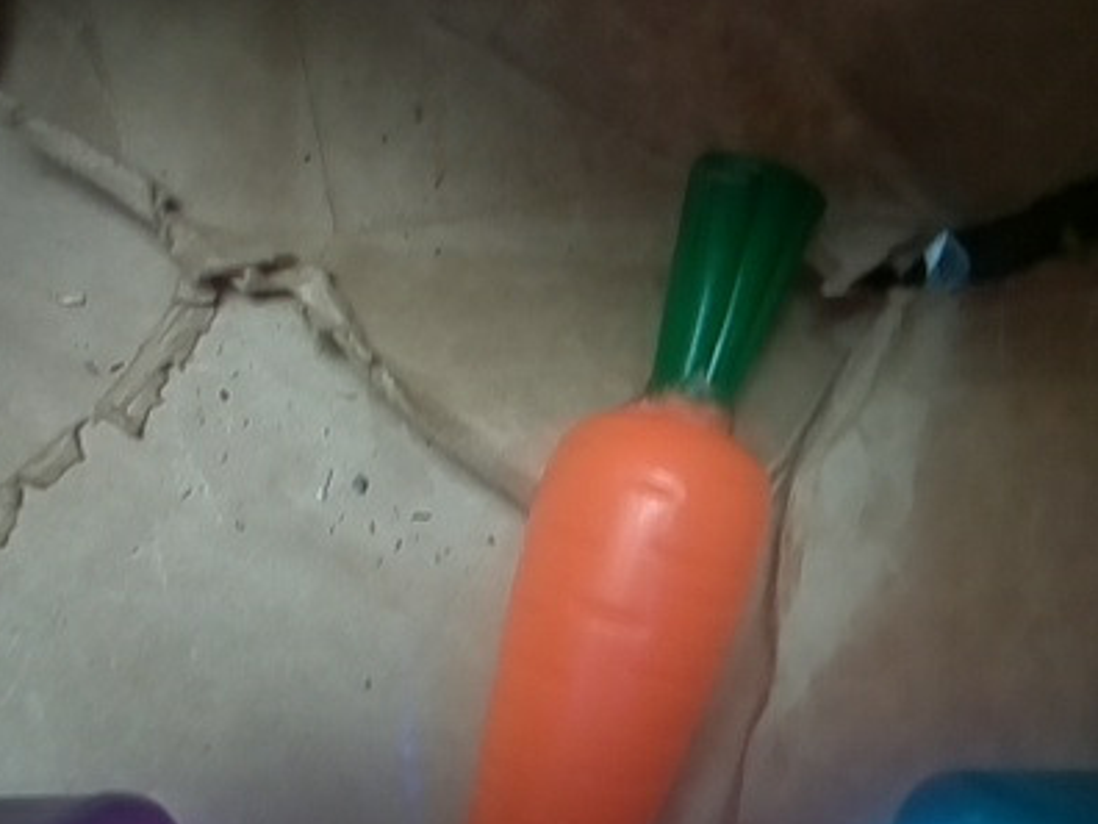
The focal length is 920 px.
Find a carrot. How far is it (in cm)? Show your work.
Pixel: (647, 525)
Endpoints: (508, 614), (723, 668)
Apparent span = sqrt((723 - 508)^2 + (668 - 614)^2) = 222 px
True span ≈ 2.8 cm
Depth = focal length * true span / apparent span = 920 * 2.8 / 222 = 11.6 cm
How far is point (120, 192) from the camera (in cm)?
12.8
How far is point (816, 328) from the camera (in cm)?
13.4
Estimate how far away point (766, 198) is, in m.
0.111
